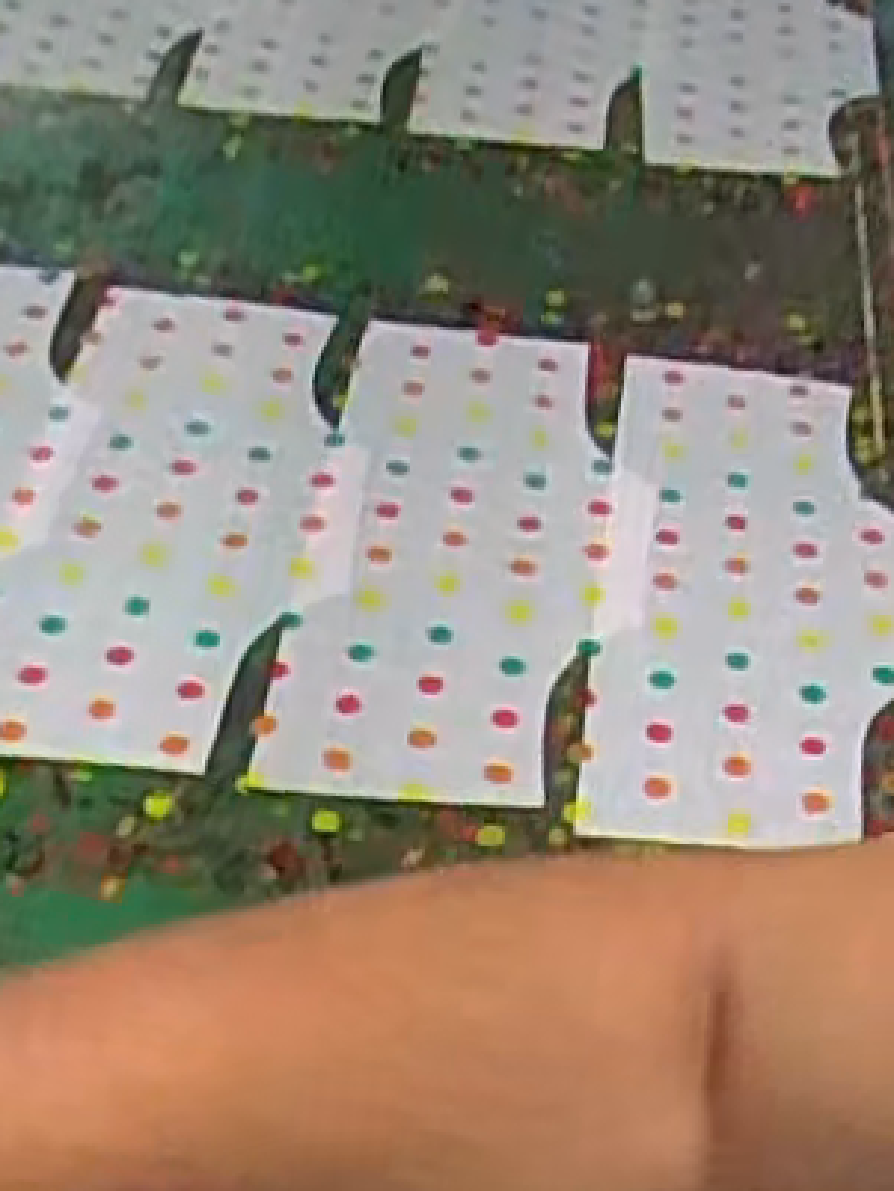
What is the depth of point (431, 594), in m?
0.730
